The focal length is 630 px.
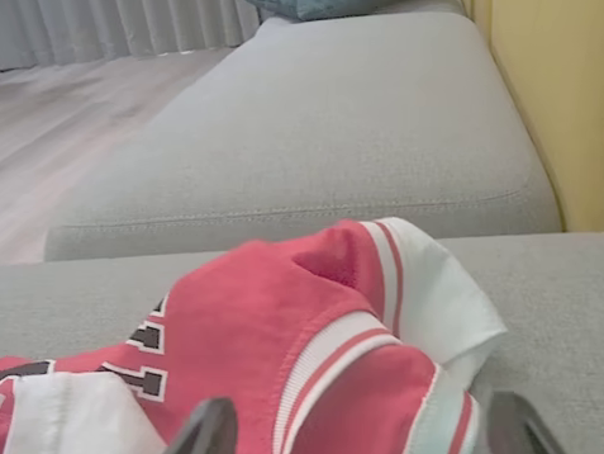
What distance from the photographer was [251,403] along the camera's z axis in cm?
22.2

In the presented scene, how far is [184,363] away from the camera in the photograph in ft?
0.78

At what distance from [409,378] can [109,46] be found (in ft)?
13.40

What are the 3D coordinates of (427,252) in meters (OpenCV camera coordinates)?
(0.057, 0.012, 0.286)

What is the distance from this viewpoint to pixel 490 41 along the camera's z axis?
139.6cm

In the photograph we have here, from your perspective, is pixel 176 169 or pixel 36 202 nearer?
pixel 176 169

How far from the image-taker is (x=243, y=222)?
646 mm

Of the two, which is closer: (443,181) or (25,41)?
(443,181)

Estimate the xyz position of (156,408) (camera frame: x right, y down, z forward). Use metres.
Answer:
(-0.057, 0.071, 0.241)

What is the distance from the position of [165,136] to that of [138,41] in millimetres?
3328

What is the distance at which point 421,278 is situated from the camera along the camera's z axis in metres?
0.28

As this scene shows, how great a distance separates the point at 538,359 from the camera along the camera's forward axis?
28.6 cm

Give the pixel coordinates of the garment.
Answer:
[327,405]

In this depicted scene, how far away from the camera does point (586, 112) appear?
576 millimetres

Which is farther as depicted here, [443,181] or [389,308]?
[443,181]

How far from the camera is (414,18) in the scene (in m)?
1.50

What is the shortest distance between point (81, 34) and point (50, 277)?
3.83m

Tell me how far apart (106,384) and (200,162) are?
513 mm
